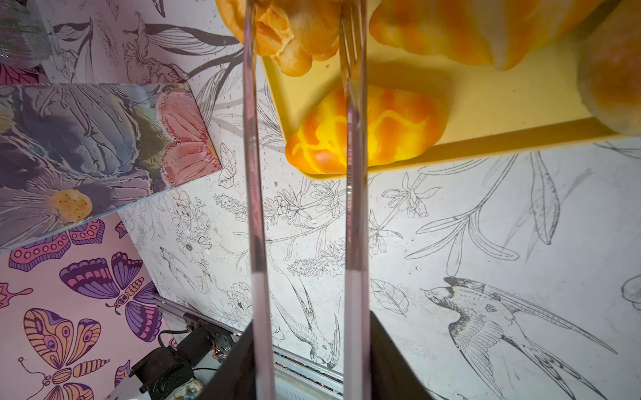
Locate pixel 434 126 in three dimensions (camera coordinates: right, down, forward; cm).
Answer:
(7.7, -4.2, 14.4)

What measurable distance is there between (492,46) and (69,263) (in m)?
0.920

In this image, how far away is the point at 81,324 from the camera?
61.4 centimetres

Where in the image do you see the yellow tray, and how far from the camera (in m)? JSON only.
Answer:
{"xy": [485, 104], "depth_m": 0.144}

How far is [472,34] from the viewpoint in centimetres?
11.0

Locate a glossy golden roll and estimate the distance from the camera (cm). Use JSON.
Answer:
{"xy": [294, 35], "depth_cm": 12.5}

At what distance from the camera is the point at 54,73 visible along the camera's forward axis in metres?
0.504

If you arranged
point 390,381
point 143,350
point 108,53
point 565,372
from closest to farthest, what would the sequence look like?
point 390,381, point 565,372, point 108,53, point 143,350

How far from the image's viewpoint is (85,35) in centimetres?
38.1

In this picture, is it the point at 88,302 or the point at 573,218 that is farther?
the point at 88,302

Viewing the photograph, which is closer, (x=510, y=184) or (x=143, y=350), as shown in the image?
(x=510, y=184)

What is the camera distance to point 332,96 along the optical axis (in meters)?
0.166

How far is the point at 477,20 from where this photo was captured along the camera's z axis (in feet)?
0.341

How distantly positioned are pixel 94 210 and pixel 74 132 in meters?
0.065

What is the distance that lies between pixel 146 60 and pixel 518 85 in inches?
16.61

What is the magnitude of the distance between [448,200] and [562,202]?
63mm

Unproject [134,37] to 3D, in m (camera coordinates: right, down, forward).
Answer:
(-0.251, -0.207, 0.313)

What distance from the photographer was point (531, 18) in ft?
0.313

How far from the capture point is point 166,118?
0.262 metres
